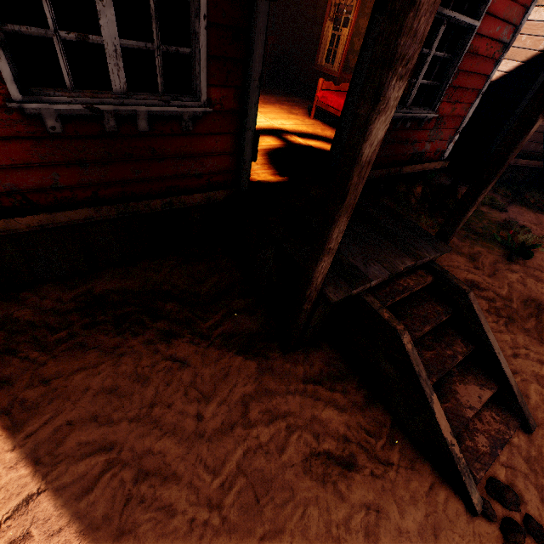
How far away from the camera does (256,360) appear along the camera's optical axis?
2758 mm

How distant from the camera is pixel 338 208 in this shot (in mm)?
1682

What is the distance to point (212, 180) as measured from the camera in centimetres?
318

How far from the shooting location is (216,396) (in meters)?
2.45

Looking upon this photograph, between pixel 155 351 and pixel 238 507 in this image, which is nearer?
pixel 238 507

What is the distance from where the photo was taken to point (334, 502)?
6.63ft

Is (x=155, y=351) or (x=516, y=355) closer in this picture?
(x=155, y=351)

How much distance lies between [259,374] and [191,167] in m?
2.28

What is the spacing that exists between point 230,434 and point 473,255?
4584 millimetres

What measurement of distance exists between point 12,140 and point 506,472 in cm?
488

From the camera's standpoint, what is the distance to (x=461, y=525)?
204cm

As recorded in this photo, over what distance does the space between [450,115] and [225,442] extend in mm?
6121

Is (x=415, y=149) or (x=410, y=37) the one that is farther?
(x=415, y=149)

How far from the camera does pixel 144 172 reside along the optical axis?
107 inches

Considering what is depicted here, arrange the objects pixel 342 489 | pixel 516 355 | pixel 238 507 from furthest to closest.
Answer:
1. pixel 516 355
2. pixel 342 489
3. pixel 238 507

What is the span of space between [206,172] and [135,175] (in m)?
0.73

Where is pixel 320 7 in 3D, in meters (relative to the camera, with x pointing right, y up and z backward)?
(1.26, 6.93, -7.12)

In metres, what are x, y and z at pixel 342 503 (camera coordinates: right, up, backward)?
(0.53, -1.72, -2.03)

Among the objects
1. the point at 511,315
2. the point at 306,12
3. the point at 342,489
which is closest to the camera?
the point at 342,489

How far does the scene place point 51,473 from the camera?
1.88 metres

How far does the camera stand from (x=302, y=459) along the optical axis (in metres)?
2.21

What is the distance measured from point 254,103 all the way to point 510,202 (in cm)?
702

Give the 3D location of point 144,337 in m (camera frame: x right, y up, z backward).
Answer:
(-1.28, -0.66, -2.74)
